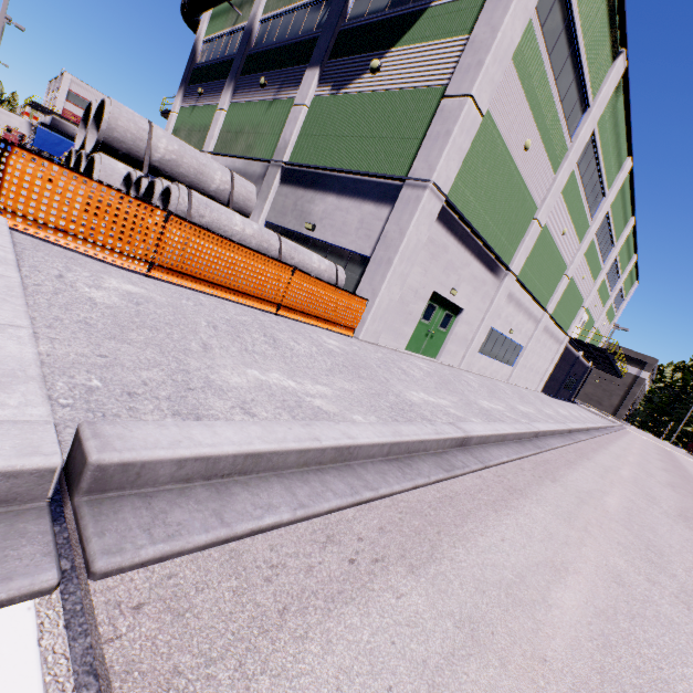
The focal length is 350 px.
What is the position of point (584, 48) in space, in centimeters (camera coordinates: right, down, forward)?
(877, -1101, 1312)

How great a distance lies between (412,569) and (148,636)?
155 centimetres

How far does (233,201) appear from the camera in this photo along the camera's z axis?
1433cm

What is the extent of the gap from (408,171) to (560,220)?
11.6 meters

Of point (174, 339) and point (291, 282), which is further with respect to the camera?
point (291, 282)

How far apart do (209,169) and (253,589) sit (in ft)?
48.8

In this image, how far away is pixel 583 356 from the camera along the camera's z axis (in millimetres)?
36587

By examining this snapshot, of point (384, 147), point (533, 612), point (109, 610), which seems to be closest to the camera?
point (109, 610)

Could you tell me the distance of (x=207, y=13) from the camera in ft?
79.7

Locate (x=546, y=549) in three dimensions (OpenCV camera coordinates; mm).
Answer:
(1888, 1921, 3346)

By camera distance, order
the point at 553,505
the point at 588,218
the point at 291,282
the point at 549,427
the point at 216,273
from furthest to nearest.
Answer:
the point at 588,218
the point at 549,427
the point at 291,282
the point at 216,273
the point at 553,505

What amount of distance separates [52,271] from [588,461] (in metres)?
11.6

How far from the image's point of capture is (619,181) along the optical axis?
21.3 m

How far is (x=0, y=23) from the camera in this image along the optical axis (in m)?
17.0

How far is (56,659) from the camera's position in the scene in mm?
1133

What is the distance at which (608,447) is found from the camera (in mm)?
14075

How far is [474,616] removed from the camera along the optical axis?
6.96ft

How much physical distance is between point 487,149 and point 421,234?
397 cm

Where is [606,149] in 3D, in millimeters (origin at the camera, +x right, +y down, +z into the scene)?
(13490, -10216, 18460)

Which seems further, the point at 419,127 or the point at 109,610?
the point at 419,127

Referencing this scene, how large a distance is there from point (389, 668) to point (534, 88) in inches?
627

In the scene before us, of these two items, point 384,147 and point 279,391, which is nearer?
point 279,391

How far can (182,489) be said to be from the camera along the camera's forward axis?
6.47ft
